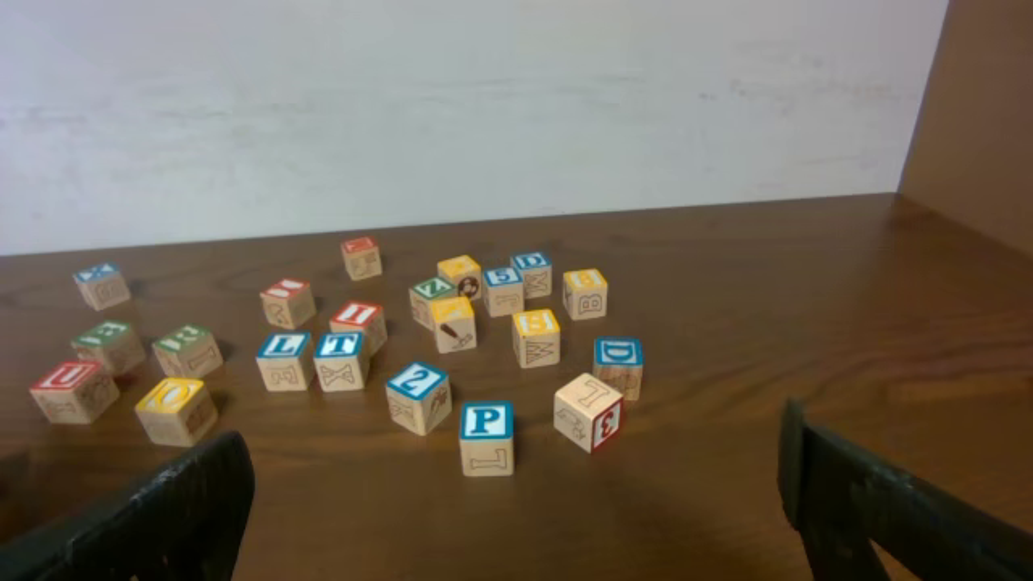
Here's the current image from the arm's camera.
Which side of the pale wooden cube at 178,412 do I nudge, left or right, so it ends up closer to the middle of the image? left
When the wrist drifts right in the image from above the pale wooden cube at 178,412, is it going toward or away from the yellow-faced cube at 536,325? toward
